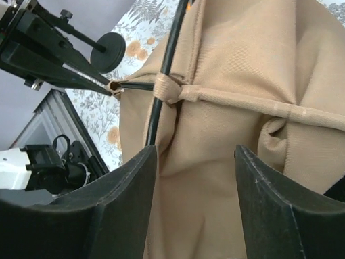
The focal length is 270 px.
In which lateral direction, left or right, does the curved pole @ column 174, row 41 sit relative to the gripper? Tell me briefly. Left, judging by the image.
If we only count the gripper's forward direction, how far is the curved pole @ column 174, row 41 from the fingertips? Answer in a sentence. It's 2.6in.
